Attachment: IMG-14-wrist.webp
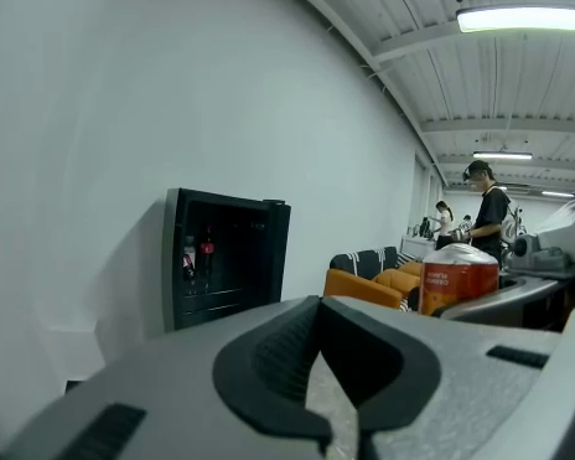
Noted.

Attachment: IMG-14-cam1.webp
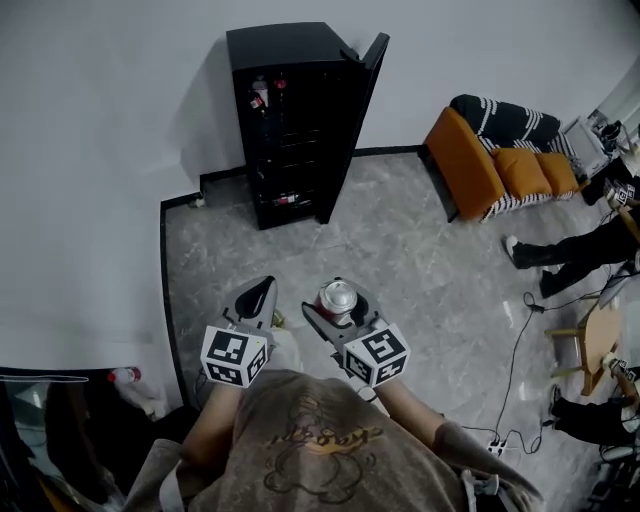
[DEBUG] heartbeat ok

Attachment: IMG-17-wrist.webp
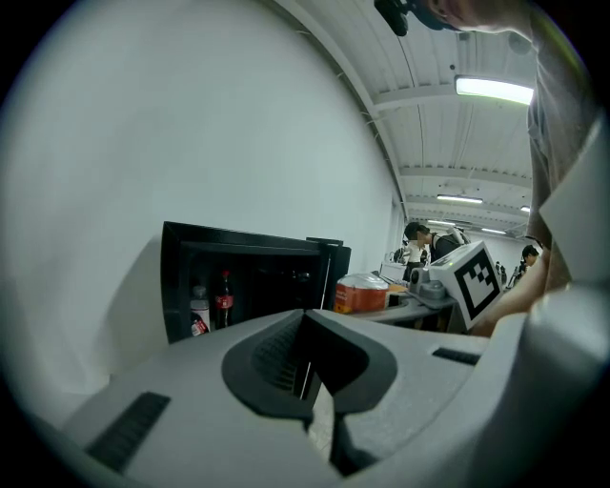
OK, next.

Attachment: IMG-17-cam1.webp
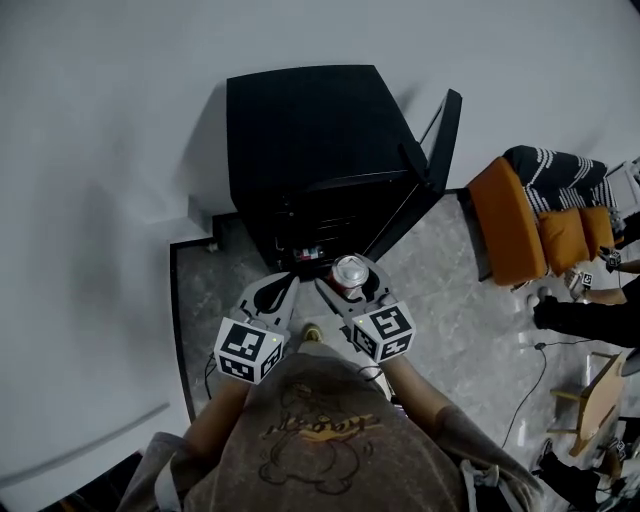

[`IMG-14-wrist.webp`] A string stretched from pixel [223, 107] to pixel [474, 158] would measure 502 centimeters.
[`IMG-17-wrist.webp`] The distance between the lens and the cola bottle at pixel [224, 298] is 42 centimeters.
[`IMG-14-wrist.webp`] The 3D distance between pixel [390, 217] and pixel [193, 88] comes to 265 centimeters.
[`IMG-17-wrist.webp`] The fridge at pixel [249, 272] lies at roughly 55 centimeters from the camera.
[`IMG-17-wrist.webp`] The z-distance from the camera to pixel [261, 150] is 63 centimeters.
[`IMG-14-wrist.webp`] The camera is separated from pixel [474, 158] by 278 centimeters.
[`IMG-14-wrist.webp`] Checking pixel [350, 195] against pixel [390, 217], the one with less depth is pixel [350, 195].
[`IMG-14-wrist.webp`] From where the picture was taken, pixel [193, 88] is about 79 centimeters away.
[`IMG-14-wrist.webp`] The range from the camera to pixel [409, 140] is 256 centimeters.
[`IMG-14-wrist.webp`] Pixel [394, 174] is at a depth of 234 centimeters.
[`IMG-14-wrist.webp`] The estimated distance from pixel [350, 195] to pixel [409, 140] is 205 centimeters.
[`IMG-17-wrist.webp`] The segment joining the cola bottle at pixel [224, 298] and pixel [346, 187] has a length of 133 centimeters.
